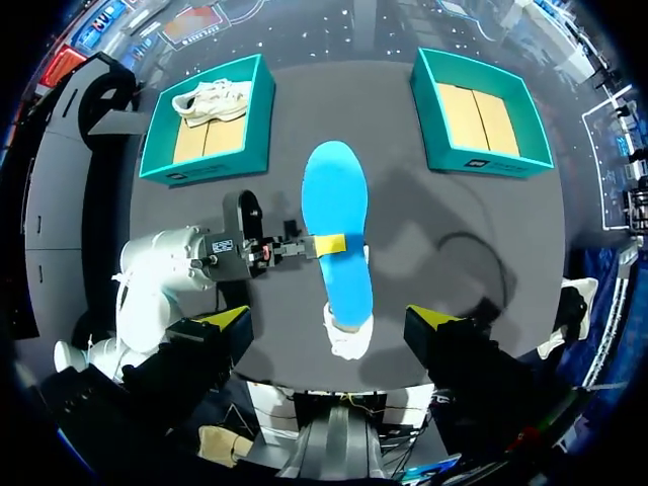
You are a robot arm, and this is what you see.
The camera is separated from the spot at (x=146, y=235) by 562 millimetres.
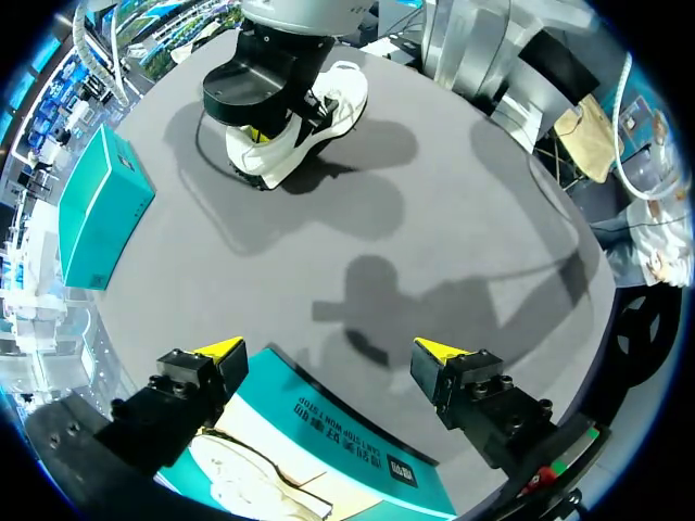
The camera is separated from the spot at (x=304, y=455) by 156 millimetres.
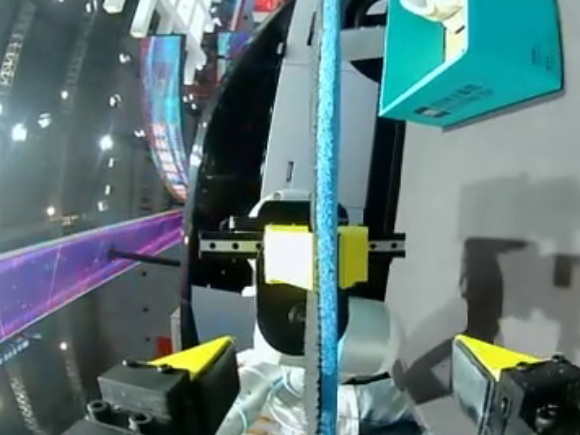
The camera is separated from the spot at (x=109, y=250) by 6081 millimetres.
